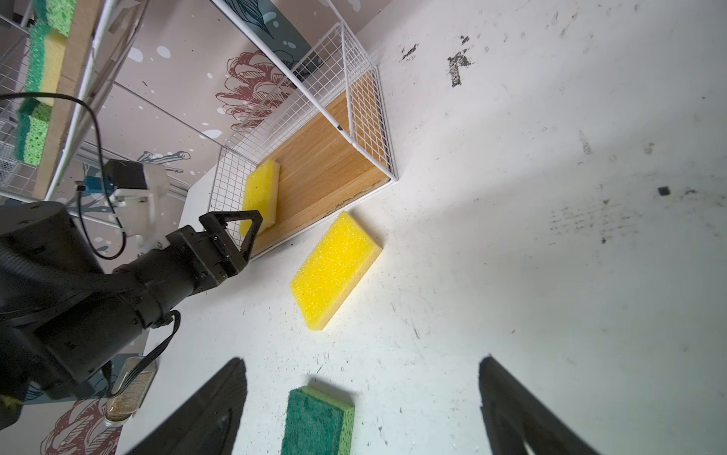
Q: Fingers closer to the fuzzy green-topped sponge near (59, 21) or the yellow foam sponge near (344, 254)? Format: JSON
A: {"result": "yellow foam sponge"}
Q: Lining up with the green sponge near (319, 419) — what's the left/right and up/down move for the gripper, in meters? Format: JSON Use signs: + is right and up.
A: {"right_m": -0.038, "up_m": -0.168}
Q: Tell me how much farther the gripper must advance to line up with the green sponge near (319, 419). [meters] Format: JSON
A: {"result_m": 0.072}
